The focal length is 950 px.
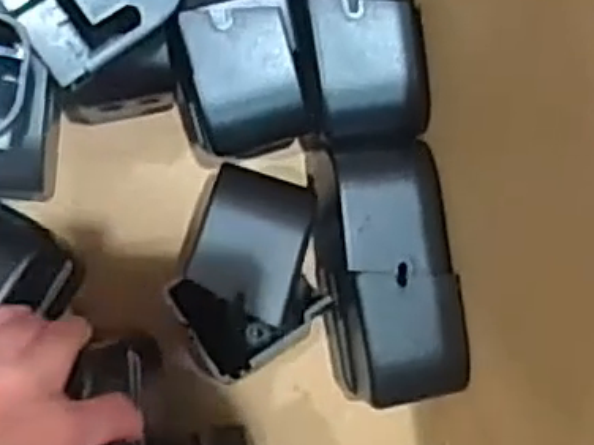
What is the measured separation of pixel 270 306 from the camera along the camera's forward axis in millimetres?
466

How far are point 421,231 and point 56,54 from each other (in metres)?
0.199

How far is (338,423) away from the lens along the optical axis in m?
0.546

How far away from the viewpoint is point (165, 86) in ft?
1.571

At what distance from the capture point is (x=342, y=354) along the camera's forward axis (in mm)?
531

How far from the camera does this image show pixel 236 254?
18.38 inches

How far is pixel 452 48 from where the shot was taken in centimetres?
45.3

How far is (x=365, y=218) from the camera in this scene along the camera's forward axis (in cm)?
48.0

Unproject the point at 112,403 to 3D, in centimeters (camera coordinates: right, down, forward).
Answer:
(-7.9, 7.8, 41.7)

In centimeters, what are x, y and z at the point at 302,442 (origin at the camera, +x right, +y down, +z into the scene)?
(0.3, 12.4, 54.4)

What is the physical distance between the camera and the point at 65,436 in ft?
1.249

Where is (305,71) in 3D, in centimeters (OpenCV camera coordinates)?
(0.4, -7.5, 47.2)

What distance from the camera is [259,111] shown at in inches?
18.64

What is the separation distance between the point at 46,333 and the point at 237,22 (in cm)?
17.4

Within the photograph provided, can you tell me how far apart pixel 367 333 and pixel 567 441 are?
4.98 inches
